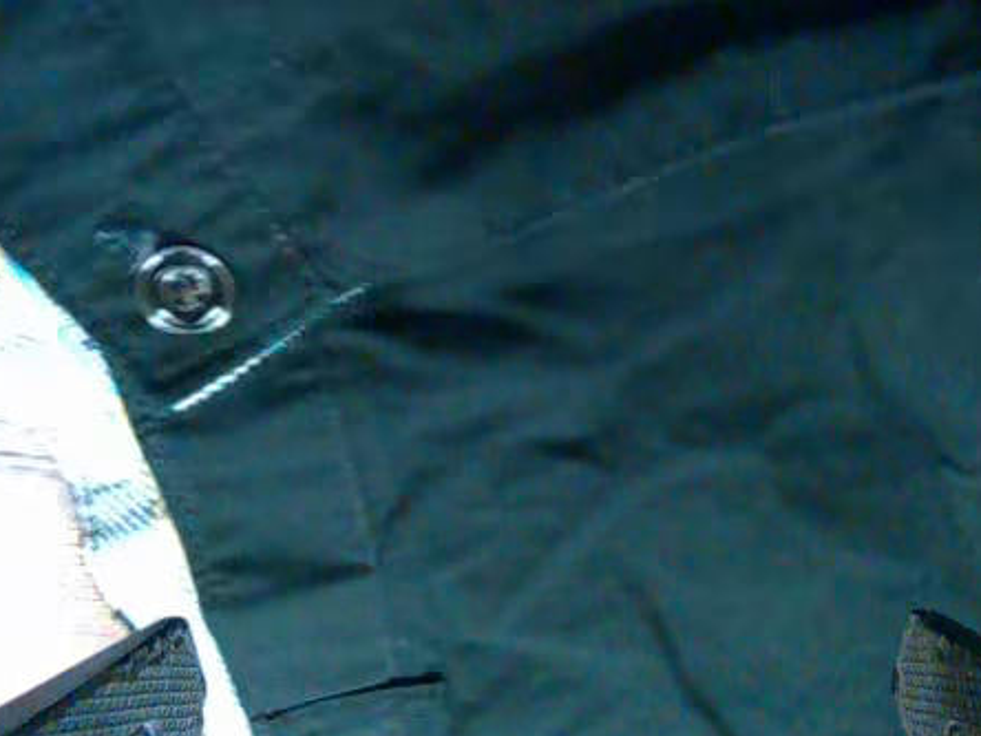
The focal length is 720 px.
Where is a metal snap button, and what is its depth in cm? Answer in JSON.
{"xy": [184, 290], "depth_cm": 13.8}
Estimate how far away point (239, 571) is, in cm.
16.9
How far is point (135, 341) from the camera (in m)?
0.141
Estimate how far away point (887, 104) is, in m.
0.146
